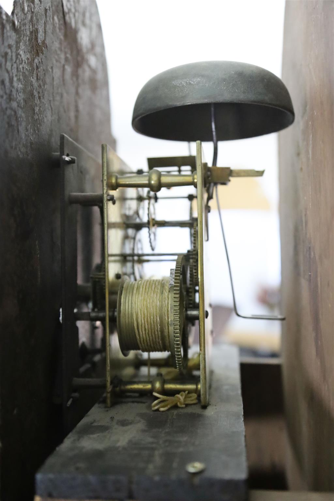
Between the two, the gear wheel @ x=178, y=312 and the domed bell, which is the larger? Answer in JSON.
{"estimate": "domed bell"}
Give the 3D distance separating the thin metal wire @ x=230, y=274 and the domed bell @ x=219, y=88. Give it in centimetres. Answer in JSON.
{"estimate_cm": 17.4}
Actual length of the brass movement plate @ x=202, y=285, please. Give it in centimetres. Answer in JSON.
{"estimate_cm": 16.8}
